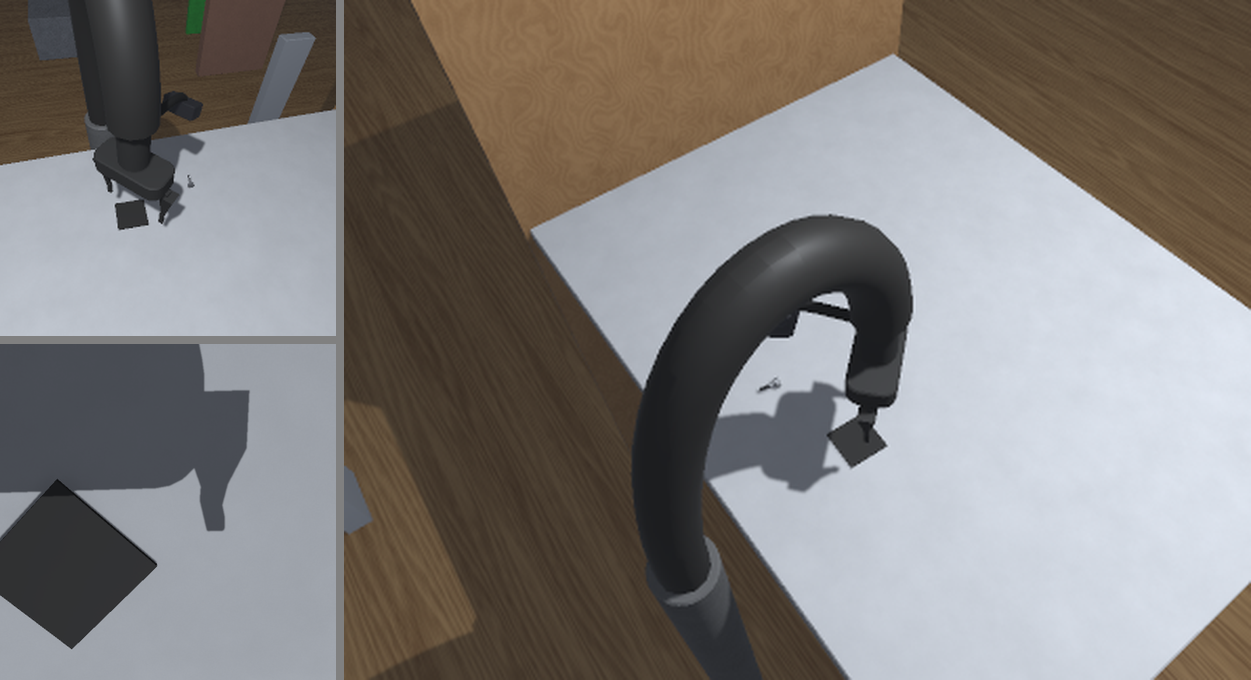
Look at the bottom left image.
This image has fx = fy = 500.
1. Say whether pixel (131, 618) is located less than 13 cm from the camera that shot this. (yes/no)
no
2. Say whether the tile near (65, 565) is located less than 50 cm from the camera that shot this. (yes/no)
yes
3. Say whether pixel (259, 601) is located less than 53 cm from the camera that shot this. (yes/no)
yes
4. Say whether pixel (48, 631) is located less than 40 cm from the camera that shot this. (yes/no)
yes
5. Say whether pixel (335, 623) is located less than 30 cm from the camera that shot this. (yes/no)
yes
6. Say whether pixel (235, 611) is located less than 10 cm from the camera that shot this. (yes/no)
no
